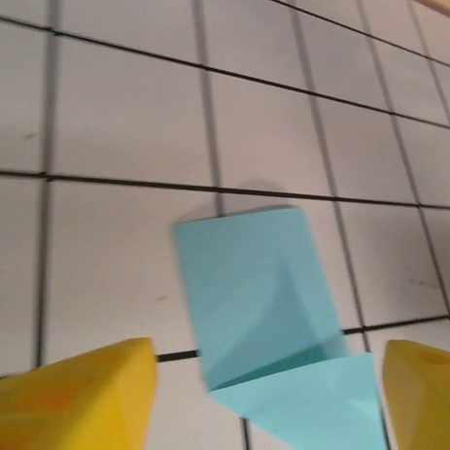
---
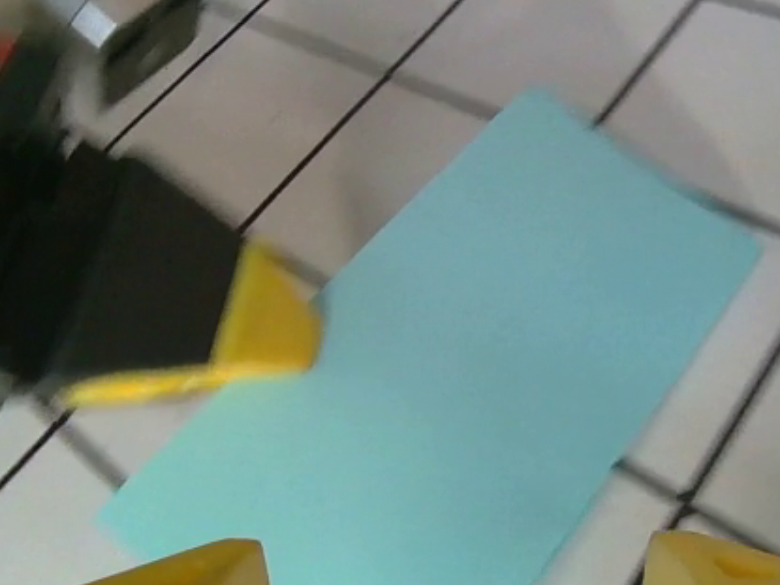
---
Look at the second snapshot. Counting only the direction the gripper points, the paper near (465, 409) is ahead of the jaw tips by 118 millimeters.
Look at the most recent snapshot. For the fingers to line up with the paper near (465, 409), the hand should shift 6 millimeters right.
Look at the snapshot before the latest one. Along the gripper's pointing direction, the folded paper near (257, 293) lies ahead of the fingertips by 127 millimeters.
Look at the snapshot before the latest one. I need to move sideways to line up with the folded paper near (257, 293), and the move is 6 millimeters left.
